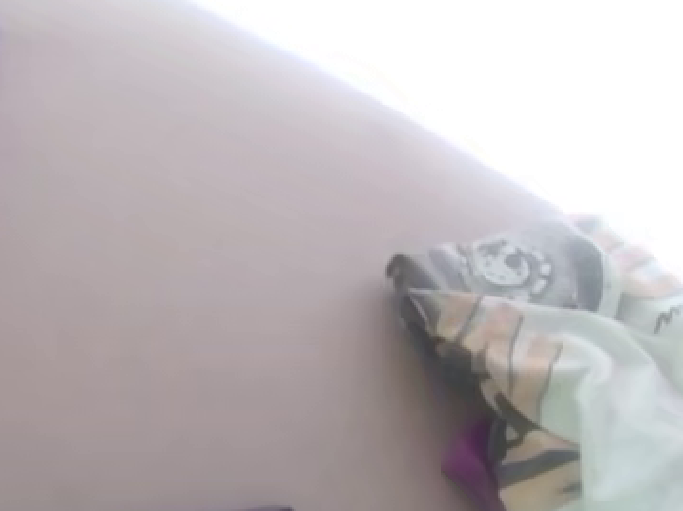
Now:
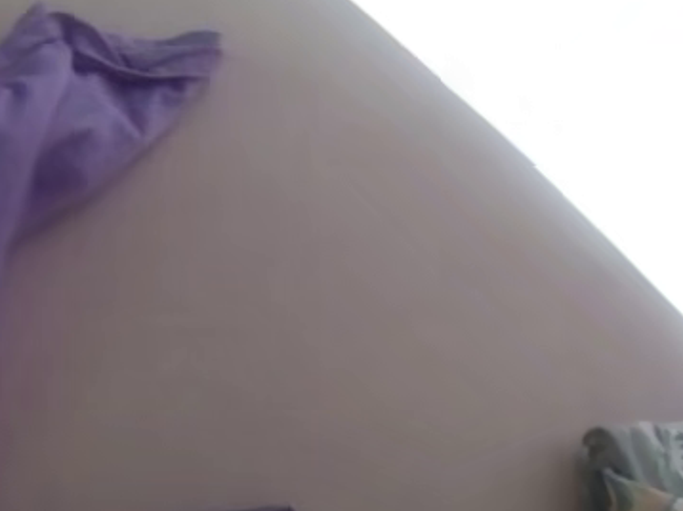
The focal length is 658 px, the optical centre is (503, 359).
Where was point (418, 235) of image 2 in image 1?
[196, 133]
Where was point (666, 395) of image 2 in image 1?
[474, 226]
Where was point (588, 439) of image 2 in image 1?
[391, 270]
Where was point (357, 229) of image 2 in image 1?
[138, 141]
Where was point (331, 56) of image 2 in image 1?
[97, 9]
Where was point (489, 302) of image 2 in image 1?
[272, 174]
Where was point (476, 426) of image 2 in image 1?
[276, 281]
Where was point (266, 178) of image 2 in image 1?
[50, 119]
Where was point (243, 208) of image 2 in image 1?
[32, 149]
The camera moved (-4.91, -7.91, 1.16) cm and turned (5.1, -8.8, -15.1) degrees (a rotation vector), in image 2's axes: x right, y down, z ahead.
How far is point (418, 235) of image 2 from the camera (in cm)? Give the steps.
Match in image 1: (196, 133)
Lens distortion: too large to triangulate
Estimated depth ≈ 42.8 cm
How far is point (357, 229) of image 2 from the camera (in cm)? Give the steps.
Match in image 1: (138, 141)
Lens distortion: too large to triangulate
Estimated depth ≈ 40.2 cm
